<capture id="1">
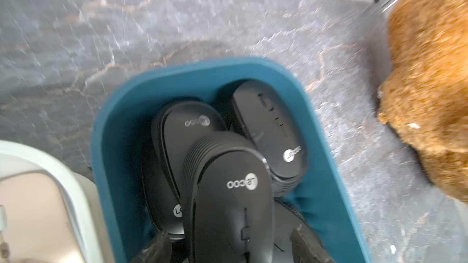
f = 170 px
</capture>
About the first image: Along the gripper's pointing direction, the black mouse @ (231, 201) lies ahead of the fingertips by 0.6 cm.
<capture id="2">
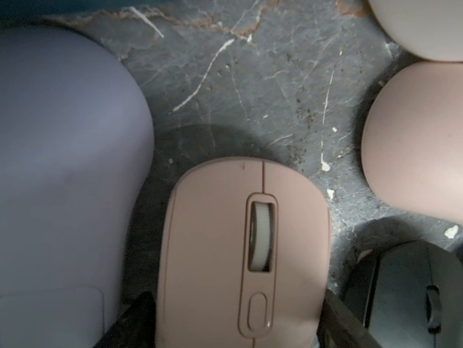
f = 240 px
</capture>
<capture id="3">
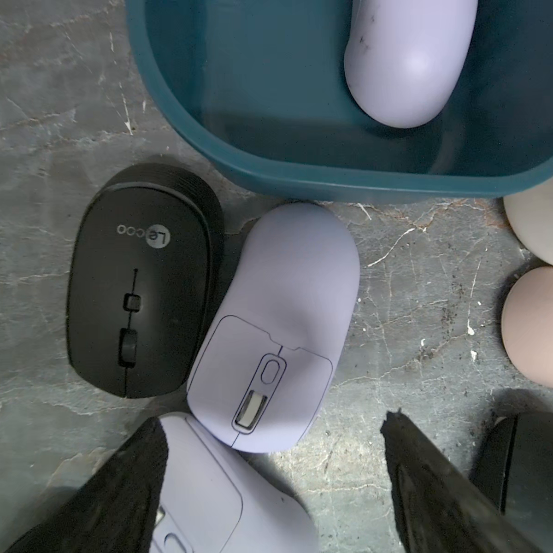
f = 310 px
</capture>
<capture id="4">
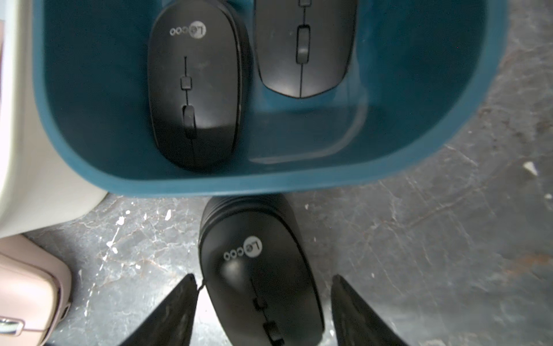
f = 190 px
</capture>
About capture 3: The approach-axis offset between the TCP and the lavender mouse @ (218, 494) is 0.9 cm.
